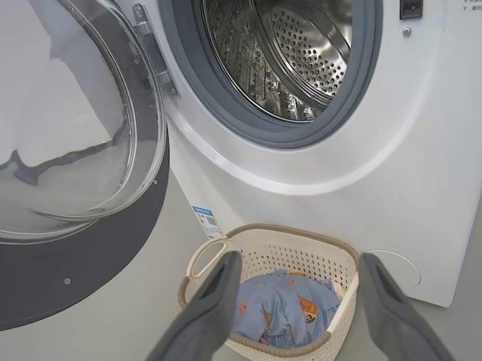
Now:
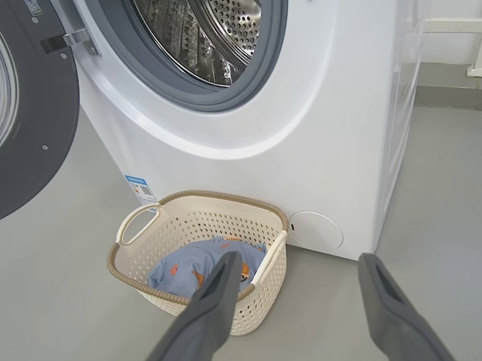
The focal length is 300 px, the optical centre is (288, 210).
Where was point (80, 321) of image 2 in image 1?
[147, 354]
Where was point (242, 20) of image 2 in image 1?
[308, 53]
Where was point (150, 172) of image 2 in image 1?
[220, 207]
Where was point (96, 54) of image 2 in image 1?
[176, 95]
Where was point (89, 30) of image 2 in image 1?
[170, 72]
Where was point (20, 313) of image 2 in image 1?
[91, 341]
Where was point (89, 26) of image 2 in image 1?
[170, 68]
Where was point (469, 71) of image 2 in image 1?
out of view
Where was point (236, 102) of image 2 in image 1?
[317, 137]
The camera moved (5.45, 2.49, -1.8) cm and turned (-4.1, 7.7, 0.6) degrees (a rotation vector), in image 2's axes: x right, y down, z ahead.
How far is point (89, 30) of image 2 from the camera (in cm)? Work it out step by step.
In image 1: (170, 72)
Lens distortion: too large to triangulate
Estimated depth ≈ 45.3 cm
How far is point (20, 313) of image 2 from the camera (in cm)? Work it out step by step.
In image 1: (91, 341)
Lens distortion: too large to triangulate
Estimated depth ≈ 57.4 cm
